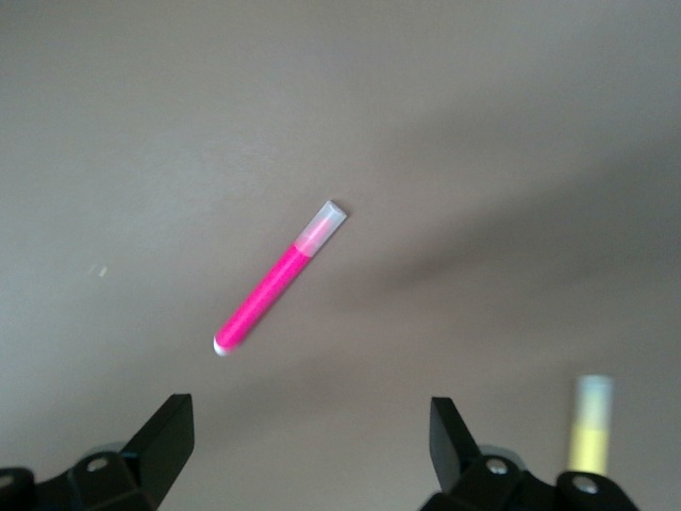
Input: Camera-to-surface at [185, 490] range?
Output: 33.9 cm
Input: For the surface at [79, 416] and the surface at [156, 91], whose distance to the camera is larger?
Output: The surface at [79, 416]
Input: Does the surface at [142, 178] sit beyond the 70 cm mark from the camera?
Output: Nope
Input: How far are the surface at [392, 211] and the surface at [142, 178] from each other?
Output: 16.7 cm
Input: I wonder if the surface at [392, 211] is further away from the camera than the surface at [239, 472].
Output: Nope
